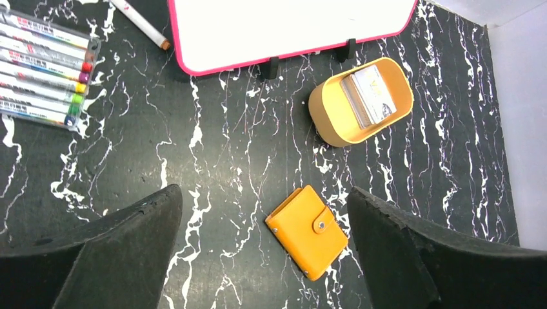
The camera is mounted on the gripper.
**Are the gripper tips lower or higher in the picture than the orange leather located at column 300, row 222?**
Higher

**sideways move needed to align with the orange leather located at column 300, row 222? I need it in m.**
Right 0.045 m

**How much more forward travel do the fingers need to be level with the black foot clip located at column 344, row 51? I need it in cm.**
33.2 cm

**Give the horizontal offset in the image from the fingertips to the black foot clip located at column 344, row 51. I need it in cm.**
Right 12.4 cm

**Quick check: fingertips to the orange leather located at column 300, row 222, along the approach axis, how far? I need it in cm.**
8.6 cm

